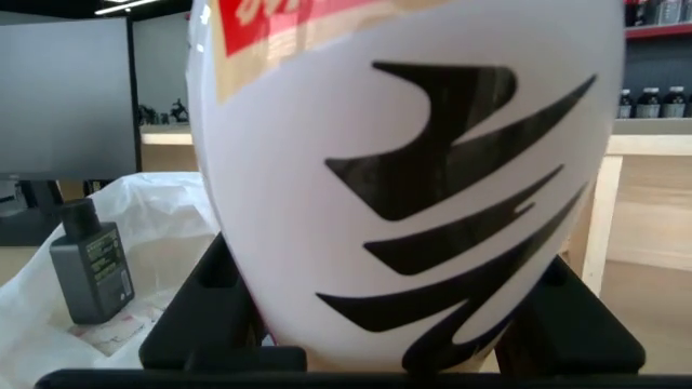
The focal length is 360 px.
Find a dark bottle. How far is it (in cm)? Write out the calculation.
Position in the image: (88, 253)
Endpoints: (72, 202), (107, 320)
Size in pixels = √((107 − 72)² + (320 − 202)²) = 123 px
True size ≈ 13.7 cm
Depth = focal length × true size ÷ size in pixels = 360 × 13.7 ÷ 123 = 40.1 cm
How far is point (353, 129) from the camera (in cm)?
4.8
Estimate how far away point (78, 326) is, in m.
0.395
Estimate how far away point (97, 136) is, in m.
0.661
